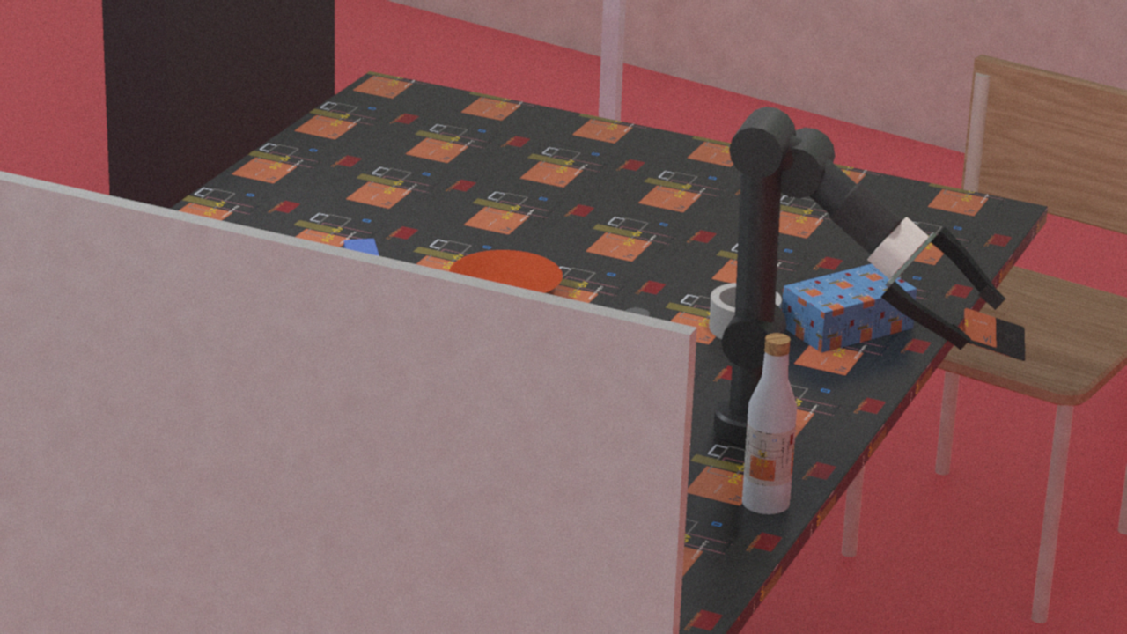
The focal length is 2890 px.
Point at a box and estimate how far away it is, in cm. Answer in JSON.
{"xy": [843, 308], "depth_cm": 401.8}
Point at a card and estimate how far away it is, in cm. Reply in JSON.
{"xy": [995, 335], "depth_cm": 364.0}
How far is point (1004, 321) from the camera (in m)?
3.658
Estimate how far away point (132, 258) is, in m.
3.251
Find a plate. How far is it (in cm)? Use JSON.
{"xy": [511, 269], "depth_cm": 422.5}
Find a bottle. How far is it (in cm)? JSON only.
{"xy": [770, 433], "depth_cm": 357.0}
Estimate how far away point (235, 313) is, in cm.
322.1
